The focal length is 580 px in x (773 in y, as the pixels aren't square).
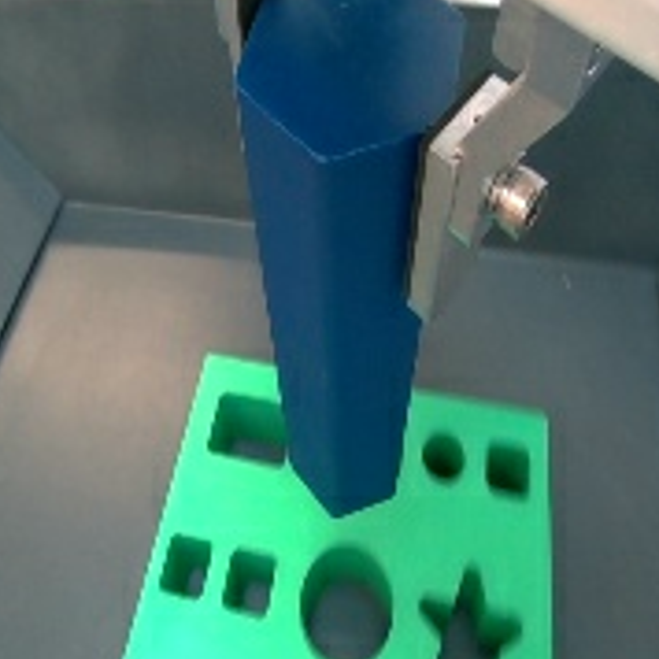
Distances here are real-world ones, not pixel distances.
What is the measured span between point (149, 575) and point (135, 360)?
0.163 meters

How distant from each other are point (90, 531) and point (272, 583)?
5.41 inches

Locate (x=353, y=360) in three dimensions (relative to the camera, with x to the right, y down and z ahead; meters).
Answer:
(0.007, 0.006, 0.159)

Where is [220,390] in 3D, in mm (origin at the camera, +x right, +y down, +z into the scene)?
(-74, 31, 393)

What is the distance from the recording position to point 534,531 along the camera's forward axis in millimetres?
342

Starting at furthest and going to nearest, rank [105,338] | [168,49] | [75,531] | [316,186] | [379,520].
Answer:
1. [105,338]
2. [168,49]
3. [75,531]
4. [379,520]
5. [316,186]

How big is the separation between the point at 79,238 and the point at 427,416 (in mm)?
348

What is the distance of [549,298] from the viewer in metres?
0.474

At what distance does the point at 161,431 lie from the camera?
0.438 m

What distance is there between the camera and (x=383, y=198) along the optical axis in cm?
12.1

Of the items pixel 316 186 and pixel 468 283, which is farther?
pixel 468 283

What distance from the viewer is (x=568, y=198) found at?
0.460m

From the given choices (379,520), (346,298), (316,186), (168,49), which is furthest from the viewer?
(168,49)

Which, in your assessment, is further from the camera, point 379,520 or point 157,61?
point 157,61

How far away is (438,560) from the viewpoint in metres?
0.337

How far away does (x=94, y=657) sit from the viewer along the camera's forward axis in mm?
369

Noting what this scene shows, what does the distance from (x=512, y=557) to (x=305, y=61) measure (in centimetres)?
28.0

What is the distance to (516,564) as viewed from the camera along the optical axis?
33.5cm

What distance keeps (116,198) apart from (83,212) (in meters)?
0.035

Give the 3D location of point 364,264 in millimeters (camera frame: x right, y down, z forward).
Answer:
(8, -11, 133)

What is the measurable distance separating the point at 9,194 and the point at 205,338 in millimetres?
216

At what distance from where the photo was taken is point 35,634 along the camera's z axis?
0.376 meters

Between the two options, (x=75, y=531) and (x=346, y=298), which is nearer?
(x=346, y=298)
